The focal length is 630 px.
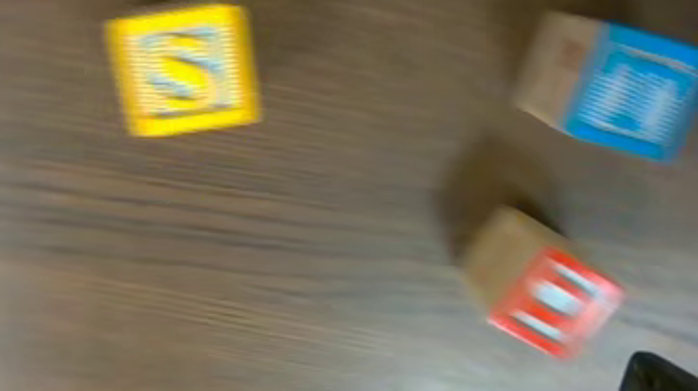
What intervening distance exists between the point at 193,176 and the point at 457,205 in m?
0.087

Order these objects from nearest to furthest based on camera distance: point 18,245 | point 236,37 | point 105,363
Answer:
1. point 236,37
2. point 18,245
3. point 105,363

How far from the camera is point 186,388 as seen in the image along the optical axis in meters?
0.226

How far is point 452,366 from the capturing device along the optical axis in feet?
0.786

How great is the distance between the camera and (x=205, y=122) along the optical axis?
0.159 metres

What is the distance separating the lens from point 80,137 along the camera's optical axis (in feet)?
0.605

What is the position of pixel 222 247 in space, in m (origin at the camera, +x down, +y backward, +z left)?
(0.017, -0.207, 0.043)

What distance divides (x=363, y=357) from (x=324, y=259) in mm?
44

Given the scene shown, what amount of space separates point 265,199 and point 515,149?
0.270 feet

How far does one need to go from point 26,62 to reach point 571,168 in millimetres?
175

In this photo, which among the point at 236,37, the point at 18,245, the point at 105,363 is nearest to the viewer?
the point at 236,37

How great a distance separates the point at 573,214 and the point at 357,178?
7.5 cm

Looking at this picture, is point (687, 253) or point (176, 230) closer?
point (176, 230)

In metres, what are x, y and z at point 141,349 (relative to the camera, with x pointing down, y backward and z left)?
(0.055, -0.217, 0.074)

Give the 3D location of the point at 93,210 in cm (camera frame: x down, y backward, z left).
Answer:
(0.5, -19.4, 8.3)

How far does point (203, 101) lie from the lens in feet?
0.513

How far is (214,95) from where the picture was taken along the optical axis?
156 mm

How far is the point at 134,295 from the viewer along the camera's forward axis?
0.208 meters

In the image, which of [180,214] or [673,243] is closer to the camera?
[180,214]

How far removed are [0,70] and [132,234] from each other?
6.5 centimetres

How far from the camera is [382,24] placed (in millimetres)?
187

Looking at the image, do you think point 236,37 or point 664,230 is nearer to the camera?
point 236,37

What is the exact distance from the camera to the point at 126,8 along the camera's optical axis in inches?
6.81
